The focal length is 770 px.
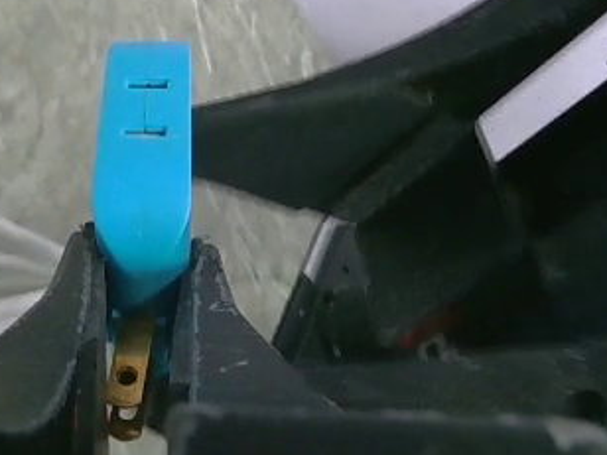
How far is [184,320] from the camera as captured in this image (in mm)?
104

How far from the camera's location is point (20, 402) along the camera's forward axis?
72 millimetres

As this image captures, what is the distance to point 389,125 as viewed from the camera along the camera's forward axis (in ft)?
0.648

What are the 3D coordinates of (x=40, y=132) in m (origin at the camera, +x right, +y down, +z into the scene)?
(-0.125, -0.045, 0.351)

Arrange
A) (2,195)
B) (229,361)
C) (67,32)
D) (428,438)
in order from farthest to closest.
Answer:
(67,32) → (2,195) → (229,361) → (428,438)

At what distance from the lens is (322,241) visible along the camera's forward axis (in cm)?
55.5

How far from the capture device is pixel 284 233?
521mm

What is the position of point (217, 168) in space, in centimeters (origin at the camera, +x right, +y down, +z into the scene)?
(-2.2, -1.5, 19.9)

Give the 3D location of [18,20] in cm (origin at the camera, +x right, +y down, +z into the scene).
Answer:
(-14.0, -10.2, 36.0)

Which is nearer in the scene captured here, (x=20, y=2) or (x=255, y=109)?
(x=255, y=109)

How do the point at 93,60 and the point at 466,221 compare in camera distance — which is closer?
the point at 466,221

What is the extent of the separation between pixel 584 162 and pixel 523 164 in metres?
0.015

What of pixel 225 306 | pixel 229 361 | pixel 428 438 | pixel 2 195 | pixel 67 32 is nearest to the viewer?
pixel 428 438

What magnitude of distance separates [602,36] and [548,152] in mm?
499

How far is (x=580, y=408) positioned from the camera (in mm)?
143

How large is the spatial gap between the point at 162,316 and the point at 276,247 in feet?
1.325

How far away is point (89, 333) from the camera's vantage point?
3.73 inches

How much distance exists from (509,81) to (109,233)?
113mm

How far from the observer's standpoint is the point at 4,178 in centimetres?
32.4

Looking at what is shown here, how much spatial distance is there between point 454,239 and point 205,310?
0.111 meters

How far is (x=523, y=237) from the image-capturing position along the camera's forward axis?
0.638ft

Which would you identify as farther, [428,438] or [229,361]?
[229,361]

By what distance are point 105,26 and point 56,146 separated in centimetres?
9.7
